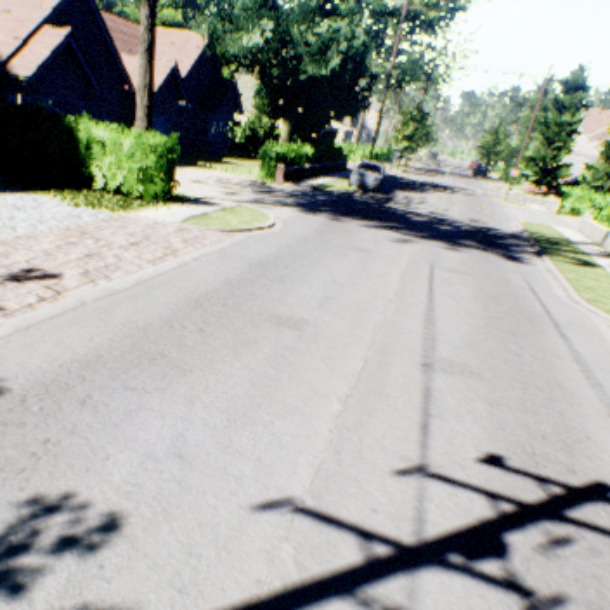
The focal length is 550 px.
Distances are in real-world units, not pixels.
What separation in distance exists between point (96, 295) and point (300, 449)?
4.99 metres

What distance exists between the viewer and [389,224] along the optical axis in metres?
23.4

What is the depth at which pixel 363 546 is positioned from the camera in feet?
15.4

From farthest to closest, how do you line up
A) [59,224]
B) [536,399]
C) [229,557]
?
[59,224], [536,399], [229,557]

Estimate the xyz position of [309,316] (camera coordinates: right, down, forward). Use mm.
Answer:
(30, 228, 10297)

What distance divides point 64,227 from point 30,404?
8583mm

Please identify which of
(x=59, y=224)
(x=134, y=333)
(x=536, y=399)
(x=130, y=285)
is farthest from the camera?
(x=59, y=224)

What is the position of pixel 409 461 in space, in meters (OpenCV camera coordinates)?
(1.12, 1.74, 6.19)

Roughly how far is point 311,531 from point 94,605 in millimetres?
1926

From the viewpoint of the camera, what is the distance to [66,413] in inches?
219

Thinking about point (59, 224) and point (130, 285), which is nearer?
point (130, 285)

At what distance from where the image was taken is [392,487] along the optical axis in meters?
5.64

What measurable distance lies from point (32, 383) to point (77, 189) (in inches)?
542

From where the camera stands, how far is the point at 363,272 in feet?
47.2

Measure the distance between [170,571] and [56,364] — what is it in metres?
3.55

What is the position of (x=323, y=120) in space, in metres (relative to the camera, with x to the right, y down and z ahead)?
(1.15, -14.47, 45.49)

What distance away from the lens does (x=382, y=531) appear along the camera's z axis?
496cm

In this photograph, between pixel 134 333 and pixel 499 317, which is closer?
pixel 134 333

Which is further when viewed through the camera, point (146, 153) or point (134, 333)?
point (146, 153)

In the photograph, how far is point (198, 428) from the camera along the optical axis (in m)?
5.86

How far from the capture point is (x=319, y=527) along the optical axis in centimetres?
481

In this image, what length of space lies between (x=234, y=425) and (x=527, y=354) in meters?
6.61

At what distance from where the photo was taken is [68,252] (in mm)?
10986
